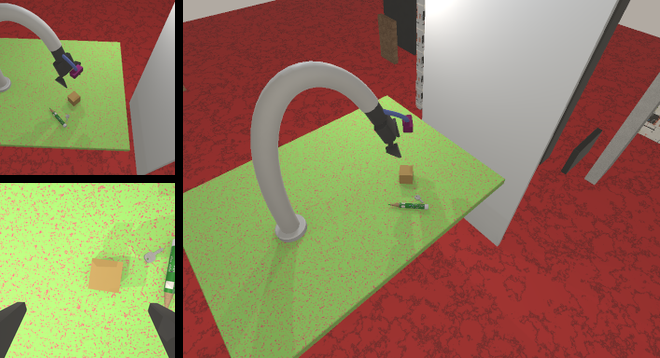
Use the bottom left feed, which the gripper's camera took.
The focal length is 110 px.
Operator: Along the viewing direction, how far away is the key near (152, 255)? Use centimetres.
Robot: The camera sees the key near (152, 255) at a depth of 21.1 centimetres.
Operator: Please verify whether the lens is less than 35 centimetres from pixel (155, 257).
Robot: Yes
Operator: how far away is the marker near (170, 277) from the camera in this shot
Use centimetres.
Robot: In camera coordinates, the marker near (170, 277) has a depth of 20.0 centimetres.
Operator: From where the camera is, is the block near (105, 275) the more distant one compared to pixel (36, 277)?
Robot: No
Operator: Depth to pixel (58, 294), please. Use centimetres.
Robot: In this image, the depth of pixel (58, 294) is roughly 22.3 centimetres.
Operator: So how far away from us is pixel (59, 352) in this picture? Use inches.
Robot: Looking through the camera, pixel (59, 352) is about 8.8 inches away.
